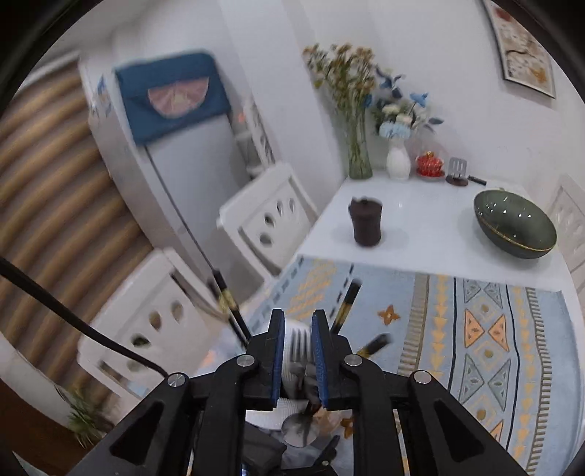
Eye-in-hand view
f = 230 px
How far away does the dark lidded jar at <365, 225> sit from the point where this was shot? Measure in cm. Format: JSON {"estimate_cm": 46}
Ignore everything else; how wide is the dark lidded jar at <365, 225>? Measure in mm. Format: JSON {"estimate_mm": 63}
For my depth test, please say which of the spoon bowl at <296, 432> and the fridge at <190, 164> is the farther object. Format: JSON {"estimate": "fridge"}
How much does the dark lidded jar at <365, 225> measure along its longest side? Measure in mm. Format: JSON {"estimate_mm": 113}
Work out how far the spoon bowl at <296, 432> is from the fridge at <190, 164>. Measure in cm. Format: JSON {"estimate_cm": 96}
